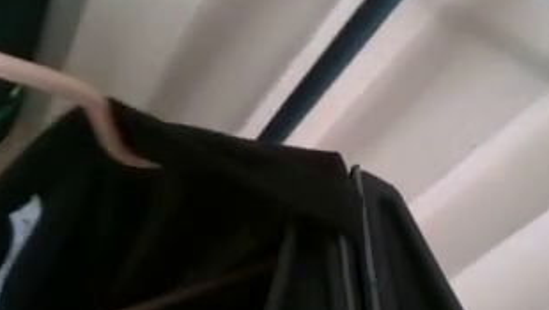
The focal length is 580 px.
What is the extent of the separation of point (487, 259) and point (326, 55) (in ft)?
1.991

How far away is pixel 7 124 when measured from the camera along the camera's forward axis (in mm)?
758

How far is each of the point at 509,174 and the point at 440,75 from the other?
193 mm

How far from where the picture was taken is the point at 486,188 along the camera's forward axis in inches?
31.43

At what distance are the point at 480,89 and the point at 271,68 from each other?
0.825ft

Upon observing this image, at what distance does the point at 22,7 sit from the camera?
0.631 metres

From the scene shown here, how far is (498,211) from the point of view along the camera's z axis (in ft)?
2.699

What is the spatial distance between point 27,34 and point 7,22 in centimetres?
3.2

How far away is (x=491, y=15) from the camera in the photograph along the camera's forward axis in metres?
0.624

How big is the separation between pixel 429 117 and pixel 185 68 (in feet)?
1.013

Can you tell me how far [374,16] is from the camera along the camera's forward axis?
1.317 ft

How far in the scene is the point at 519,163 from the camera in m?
0.758

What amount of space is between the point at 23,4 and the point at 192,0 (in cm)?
17.5

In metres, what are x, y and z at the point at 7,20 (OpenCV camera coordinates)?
(-0.278, -0.139, 0.631)

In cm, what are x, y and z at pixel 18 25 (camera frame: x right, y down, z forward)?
(-27.4, -13.7, 64.6)

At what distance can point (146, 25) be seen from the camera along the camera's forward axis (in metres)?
0.662

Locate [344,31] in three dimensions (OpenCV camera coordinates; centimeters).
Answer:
(5.0, -8.7, 41.6)

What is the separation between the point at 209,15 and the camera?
0.646m
